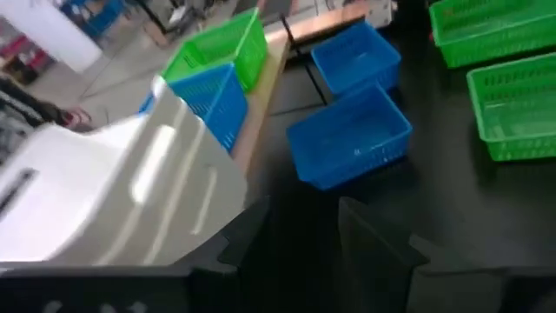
**To slide the green basket at (495, 31) toward the centre of the photo, which side of it should I push, right or left?**
right

**If you cut the picture in two and binned the half with the part of the green basket at (495, 31), which half, left or right, did you bin?**
right

